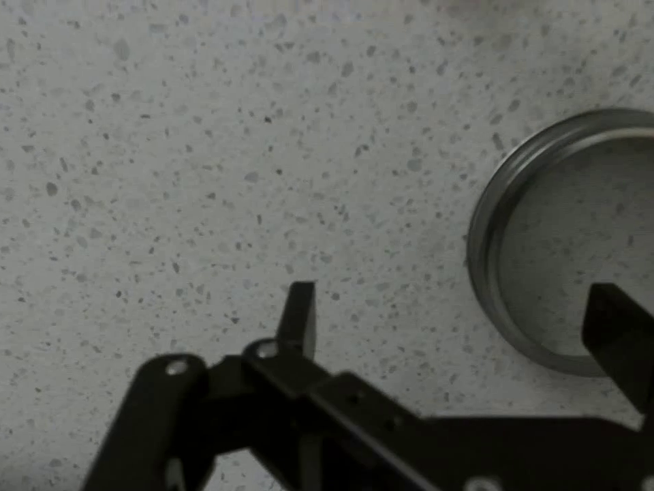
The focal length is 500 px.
[request] Which sits closer to the camera, the spot at (x=640, y=285) or the spot at (x=349, y=409), in this frame?
1) the spot at (x=349, y=409) 2) the spot at (x=640, y=285)
[reply] 1
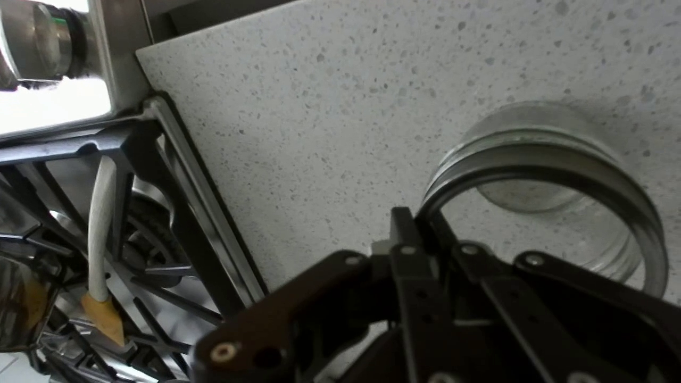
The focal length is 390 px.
[request] Which sits closer to the camera, the spot at (x=410, y=38) or the spot at (x=168, y=43), in this frame?
1) the spot at (x=168, y=43) 2) the spot at (x=410, y=38)
[reply] 2
